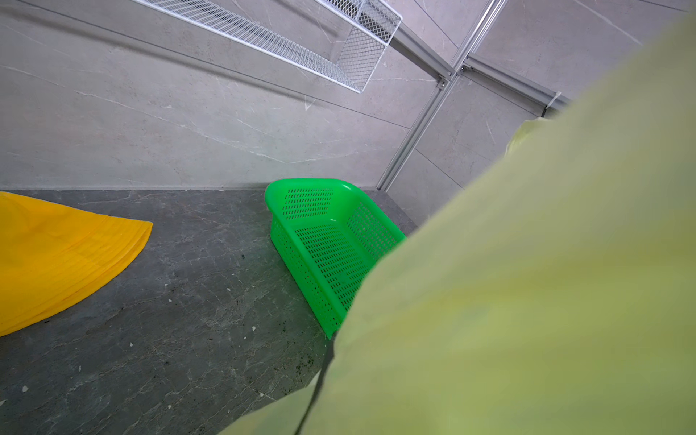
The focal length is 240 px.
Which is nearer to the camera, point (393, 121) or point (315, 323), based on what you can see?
point (315, 323)

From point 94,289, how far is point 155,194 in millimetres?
185

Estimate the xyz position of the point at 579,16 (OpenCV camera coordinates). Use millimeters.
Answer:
(556, -431, 577)

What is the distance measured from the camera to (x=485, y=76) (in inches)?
28.59

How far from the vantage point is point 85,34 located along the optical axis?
29.7cm

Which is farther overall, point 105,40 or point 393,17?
point 393,17

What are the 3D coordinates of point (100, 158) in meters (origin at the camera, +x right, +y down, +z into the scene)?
(-0.387, -0.074, 0.379)

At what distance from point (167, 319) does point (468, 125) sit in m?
0.854

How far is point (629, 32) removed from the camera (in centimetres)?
52.6

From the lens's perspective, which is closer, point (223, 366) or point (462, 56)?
point (223, 366)

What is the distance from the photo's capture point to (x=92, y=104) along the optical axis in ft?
1.108

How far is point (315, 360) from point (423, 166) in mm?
708

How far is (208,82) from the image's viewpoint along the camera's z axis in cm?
40.6

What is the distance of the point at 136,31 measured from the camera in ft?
1.053

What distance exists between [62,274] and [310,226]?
37.7 centimetres

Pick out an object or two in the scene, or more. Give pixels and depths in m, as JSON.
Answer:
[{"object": "green basket", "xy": [332, 240], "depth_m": 0.567}]

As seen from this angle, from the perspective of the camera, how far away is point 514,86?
2.158ft

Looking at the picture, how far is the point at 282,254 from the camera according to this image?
44.8 cm
